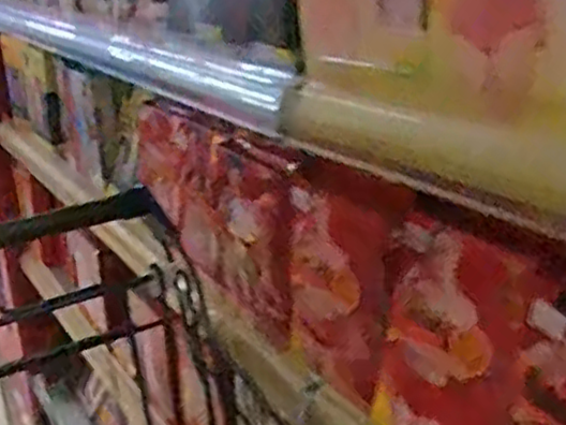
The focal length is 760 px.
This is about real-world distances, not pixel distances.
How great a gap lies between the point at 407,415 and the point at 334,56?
0.251 m

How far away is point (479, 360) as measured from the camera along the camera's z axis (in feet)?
1.572

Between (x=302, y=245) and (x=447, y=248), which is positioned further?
(x=302, y=245)

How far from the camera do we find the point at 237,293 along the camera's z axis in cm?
81.4

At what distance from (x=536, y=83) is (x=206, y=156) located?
457mm

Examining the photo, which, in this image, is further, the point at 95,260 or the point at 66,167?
the point at 66,167

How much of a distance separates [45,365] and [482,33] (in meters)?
0.478

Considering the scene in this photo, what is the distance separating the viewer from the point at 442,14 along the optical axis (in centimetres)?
41.6

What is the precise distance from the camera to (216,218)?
0.785 m

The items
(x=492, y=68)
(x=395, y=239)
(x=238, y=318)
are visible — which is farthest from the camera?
(x=238, y=318)

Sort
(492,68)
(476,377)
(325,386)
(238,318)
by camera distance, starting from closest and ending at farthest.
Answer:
(492,68)
(476,377)
(325,386)
(238,318)

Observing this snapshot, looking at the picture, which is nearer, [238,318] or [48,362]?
[48,362]

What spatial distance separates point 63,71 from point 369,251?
715 millimetres

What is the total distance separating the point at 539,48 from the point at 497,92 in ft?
0.113

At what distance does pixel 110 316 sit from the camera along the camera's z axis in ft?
2.314

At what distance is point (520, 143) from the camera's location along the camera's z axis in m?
0.395

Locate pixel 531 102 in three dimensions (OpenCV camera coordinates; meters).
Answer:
(0.120, -0.053, 0.386)

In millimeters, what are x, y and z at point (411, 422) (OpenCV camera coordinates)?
(89, 146, 533)

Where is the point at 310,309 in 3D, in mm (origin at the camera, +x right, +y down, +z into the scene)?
(23, 81, 639)

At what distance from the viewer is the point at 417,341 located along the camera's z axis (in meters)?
0.523

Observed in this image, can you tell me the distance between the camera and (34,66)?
1.392m

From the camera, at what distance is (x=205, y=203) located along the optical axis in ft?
2.599

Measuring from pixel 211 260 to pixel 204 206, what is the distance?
57 millimetres
